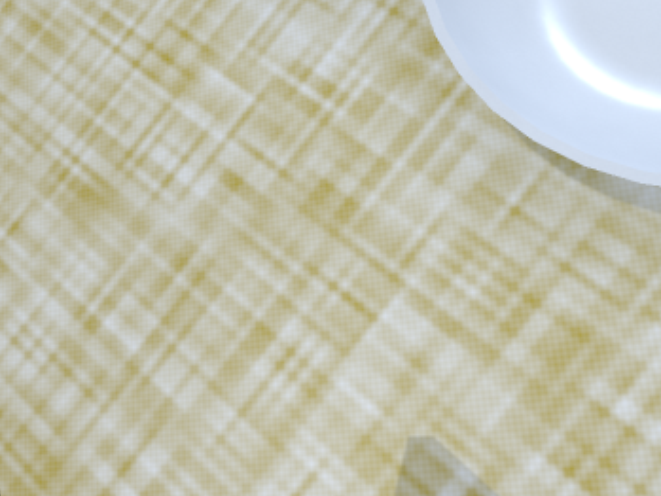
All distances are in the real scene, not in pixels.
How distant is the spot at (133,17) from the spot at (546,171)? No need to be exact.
15 centimetres.
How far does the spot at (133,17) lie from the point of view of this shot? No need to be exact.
26 centimetres.
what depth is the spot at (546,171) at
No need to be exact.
22 centimetres.
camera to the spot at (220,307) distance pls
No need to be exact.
23 centimetres.
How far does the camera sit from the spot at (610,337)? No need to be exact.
20 centimetres.
